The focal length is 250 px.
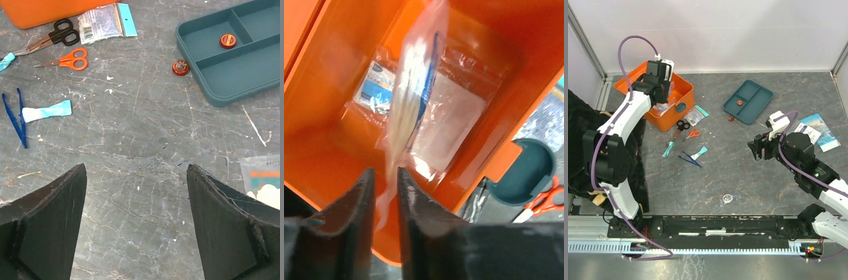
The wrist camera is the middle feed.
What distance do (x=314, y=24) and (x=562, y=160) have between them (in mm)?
269

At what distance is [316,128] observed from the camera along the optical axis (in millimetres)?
260

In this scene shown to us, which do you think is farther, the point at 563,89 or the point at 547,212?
the point at 547,212

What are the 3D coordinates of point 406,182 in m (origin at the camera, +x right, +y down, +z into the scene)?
(-0.008, 0.019, 0.112)

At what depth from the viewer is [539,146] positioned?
17.6cm

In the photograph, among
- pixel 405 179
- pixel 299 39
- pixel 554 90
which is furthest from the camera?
pixel 554 90

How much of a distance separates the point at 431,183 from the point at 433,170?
1.4 cm

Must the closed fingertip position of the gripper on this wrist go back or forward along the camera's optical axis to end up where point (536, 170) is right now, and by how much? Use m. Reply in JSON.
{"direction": "forward", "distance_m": 0.033}

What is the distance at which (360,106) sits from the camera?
0.29m

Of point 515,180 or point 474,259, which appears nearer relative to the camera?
point 474,259

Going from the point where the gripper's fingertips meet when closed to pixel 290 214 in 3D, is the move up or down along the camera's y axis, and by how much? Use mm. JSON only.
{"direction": "down", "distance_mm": 67}

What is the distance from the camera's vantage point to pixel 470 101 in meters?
0.28

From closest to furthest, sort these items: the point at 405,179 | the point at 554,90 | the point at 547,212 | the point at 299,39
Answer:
the point at 405,179, the point at 299,39, the point at 554,90, the point at 547,212

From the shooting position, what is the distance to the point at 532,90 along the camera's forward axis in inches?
7.12

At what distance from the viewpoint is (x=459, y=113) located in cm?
27.5

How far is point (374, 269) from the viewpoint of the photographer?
32.2cm

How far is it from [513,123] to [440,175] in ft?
0.42

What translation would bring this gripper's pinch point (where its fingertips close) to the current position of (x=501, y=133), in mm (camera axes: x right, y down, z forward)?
(75, -24, 36)

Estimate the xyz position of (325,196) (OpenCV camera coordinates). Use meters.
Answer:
(-0.081, 0.046, 0.197)

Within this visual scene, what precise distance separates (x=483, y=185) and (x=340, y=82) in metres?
0.19

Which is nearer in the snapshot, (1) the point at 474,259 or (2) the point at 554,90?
(1) the point at 474,259

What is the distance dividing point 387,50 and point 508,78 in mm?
133

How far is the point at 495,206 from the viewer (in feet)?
0.97

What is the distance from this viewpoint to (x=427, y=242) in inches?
1.68

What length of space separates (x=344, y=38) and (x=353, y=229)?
0.657ft

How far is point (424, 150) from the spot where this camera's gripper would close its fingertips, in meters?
0.14

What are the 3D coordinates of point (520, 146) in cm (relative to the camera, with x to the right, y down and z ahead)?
(6.3, 0.4, 17.6)
